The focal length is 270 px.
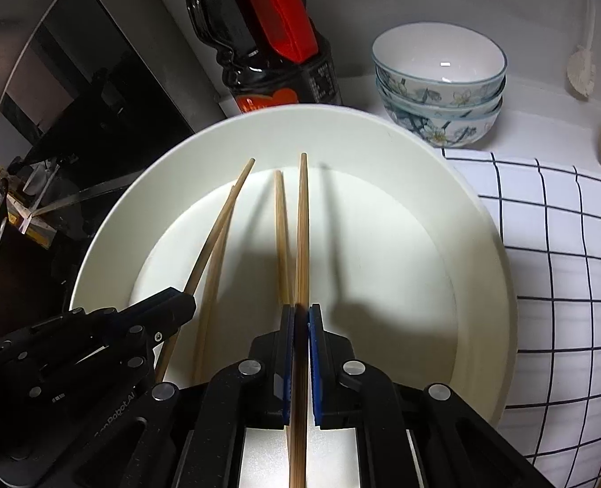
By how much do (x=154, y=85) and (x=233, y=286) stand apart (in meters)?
0.224

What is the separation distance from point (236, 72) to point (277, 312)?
0.631 feet

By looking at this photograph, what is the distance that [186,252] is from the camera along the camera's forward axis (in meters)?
0.219

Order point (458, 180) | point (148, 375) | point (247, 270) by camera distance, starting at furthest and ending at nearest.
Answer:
point (247, 270)
point (458, 180)
point (148, 375)

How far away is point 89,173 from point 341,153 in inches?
17.46

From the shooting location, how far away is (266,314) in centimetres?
17.3

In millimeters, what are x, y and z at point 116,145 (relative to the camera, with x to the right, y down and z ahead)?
(-257, -140, 302)

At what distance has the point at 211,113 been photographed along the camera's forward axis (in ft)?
1.013

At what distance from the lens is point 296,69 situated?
0.596 feet

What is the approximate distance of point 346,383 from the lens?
0.231ft

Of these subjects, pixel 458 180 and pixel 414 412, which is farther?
pixel 458 180

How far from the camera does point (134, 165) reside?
1.119ft

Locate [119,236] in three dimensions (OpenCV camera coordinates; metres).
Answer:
(-0.160, -0.008, 0.204)

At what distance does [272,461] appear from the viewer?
0.125 meters

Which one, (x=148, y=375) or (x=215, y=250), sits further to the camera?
(x=215, y=250)

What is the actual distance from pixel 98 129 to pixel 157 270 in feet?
0.785

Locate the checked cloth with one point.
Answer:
(565, 238)

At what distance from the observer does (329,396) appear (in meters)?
0.067
